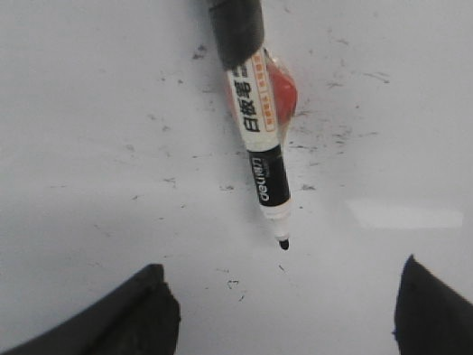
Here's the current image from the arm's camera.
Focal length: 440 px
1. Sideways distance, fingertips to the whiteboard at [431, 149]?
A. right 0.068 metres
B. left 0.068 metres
A.
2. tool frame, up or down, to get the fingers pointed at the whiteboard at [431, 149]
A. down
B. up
B.
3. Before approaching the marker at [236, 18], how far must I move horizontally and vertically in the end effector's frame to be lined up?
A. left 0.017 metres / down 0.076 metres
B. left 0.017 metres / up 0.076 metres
B.
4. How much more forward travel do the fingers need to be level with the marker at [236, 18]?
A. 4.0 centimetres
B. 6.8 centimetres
B.
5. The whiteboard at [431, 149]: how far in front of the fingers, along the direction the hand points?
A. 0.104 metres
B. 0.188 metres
A.
